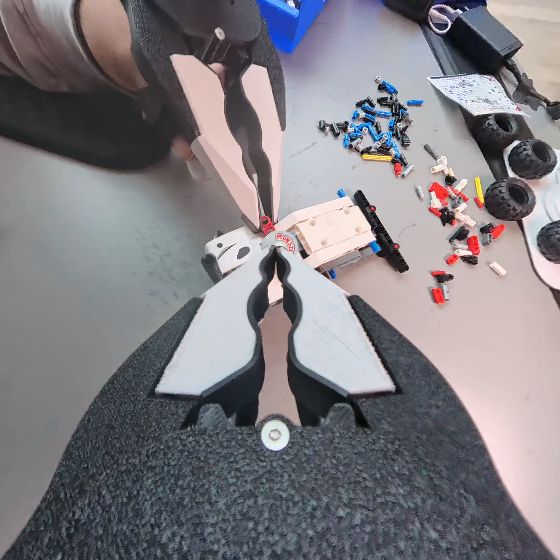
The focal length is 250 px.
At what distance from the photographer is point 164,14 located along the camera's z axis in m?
0.124

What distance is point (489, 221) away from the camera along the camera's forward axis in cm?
31.8

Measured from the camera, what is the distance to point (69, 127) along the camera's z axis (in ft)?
0.742

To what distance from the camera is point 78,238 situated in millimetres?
220

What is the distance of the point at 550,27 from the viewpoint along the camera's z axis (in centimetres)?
192.7

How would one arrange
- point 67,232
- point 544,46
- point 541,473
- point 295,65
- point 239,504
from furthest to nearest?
1. point 544,46
2. point 295,65
3. point 541,473
4. point 67,232
5. point 239,504

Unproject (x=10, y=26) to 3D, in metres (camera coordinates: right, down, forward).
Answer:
(-0.198, -0.187, 0.176)

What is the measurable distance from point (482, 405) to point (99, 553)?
320mm

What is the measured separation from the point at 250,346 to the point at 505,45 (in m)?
0.623

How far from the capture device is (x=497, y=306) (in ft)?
0.938

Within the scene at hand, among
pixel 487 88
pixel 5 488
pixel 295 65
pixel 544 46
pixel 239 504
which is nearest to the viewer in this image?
pixel 239 504

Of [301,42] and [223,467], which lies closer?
[223,467]

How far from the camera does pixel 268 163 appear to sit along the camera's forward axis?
164 mm

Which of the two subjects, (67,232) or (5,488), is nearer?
(5,488)

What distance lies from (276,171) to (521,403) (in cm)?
32.9

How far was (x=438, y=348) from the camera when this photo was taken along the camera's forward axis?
0.258 m

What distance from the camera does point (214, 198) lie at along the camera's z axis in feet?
0.839

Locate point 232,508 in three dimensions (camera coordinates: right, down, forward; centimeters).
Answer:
(-0.8, 3.8, 4.3)

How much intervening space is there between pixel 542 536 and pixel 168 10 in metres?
0.475

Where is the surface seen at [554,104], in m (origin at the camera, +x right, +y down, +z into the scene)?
(0.443, -0.285, 0.401)

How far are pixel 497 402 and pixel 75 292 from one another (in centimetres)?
40.7

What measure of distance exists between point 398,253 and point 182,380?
0.835ft
